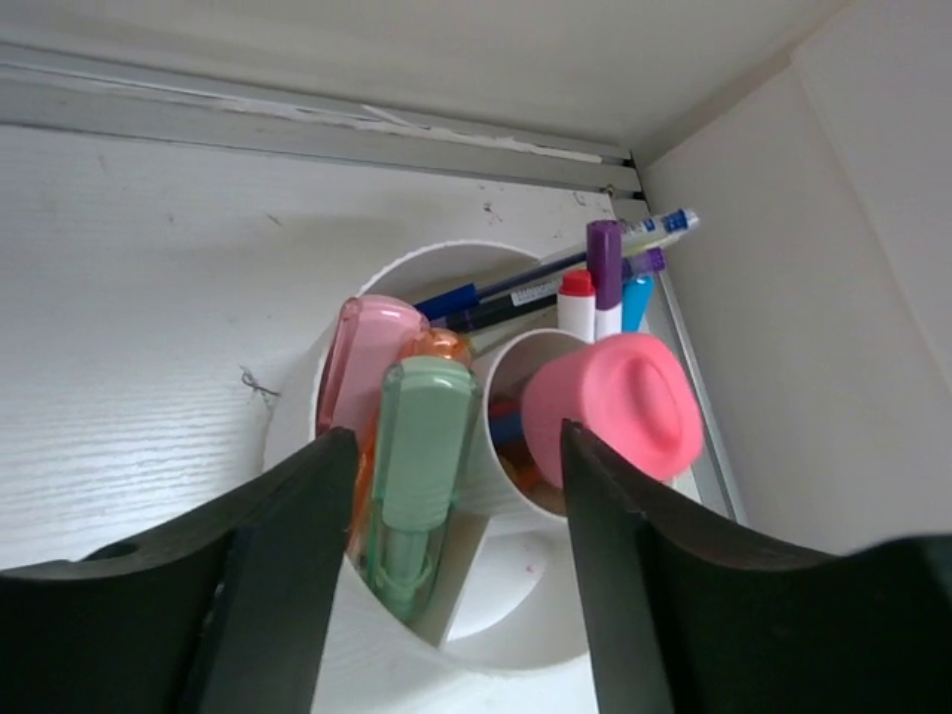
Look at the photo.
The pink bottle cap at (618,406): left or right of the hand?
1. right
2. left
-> 1.
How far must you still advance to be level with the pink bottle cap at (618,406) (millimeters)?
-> 7 mm
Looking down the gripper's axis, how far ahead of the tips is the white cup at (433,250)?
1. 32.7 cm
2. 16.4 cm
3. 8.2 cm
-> 3.
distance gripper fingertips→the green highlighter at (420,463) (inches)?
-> 0.6 in
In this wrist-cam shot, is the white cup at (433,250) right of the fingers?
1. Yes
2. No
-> 2.
